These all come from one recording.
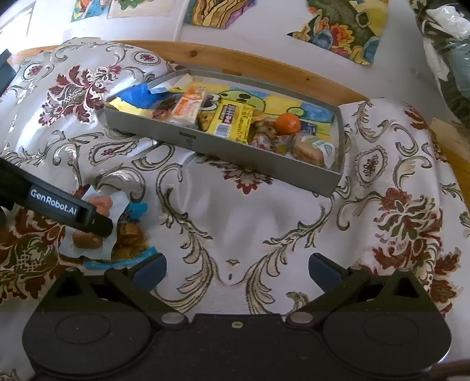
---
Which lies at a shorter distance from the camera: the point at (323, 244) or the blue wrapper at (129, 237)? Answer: The blue wrapper at (129, 237).
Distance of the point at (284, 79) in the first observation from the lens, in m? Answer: Approx. 0.45 m.
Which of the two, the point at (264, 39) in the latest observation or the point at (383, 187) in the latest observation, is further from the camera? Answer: The point at (264, 39) in the latest observation.
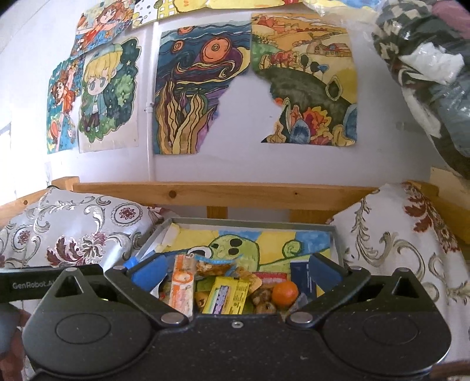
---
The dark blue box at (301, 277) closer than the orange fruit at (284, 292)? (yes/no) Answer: No.
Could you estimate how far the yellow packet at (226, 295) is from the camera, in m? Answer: Approx. 0.28 m.
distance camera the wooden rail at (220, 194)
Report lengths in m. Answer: Approx. 0.49 m.
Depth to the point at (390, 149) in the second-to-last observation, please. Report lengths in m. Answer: Approx. 0.24 m.
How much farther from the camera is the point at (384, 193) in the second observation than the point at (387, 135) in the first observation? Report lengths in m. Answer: 0.07 m.
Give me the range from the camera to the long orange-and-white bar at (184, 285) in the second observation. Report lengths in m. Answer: Approx. 0.30 m.
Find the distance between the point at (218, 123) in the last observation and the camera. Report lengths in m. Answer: Approx. 0.52 m.
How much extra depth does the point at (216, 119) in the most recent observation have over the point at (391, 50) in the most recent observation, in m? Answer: Approx. 0.27 m.
